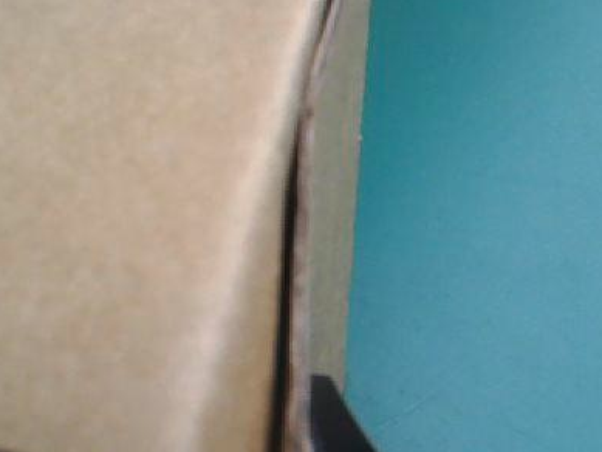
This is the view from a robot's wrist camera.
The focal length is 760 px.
Question: From where this photo was taken, how far away is the wall at pixel (x=33, y=158) in inches? Leave out the unit.
Answer: 3.5

Question: Compute the depth of point (x=579, y=167) in camera coordinates. Give it in inches. Leave out the unit.
Answer: 11.5

Question: What depth would a depth sensor at the camera report for point (x=540, y=109) in inches? Leave out the unit.
Answer: 12.0

Question: distance from the wall at pixel (x=33, y=158) to point (x=540, y=109) in inches? Leave out the unit.
Answer: 10.0

Question: Taking depth into account, what's the distance between point (x=568, y=412) and point (x=576, y=437) in inches? Leave out the unit.
Answer: 0.3

Question: Please report the distance between the lens and point (x=568, y=412). Give it in inches. Leave out the unit.
Answer: 9.7

Question: From the camera's point of view, which is nearer: point (x=427, y=236) or point (x=576, y=437)?
Answer: point (x=576, y=437)

Question: Is point (x=551, y=445) at less than 4 inches from the camera?
Answer: no

